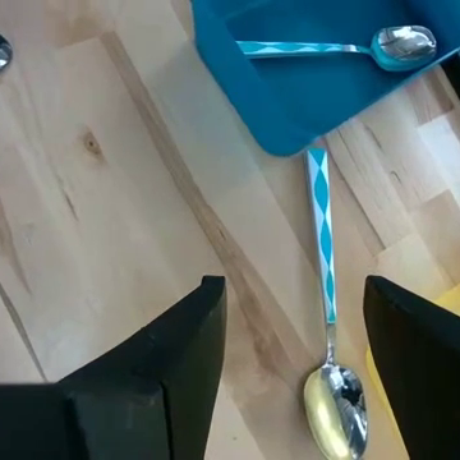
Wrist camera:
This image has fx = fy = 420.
Would the horizontal pixel coordinate of the centre be larger than that of the light-blue handle @ <317, 153>?
no
If objects in the photo were listed from top to bottom, which of the light-blue handle @ <317, 153> or the blue-handled spoon @ <400, 50> would come earlier?
the blue-handled spoon
In the camera's view, shifting the gripper which way, left or right, would widen the sideways gap to the blue-handled spoon @ <400, 50>?
left
Looking at this photo directly, which side of the picture is the light-blue handle @ <317, 153> on, left or right?
right
In the camera's view, which direction should the gripper travel to get farther from the blue-handled spoon @ <400, 50>, left or right?
left
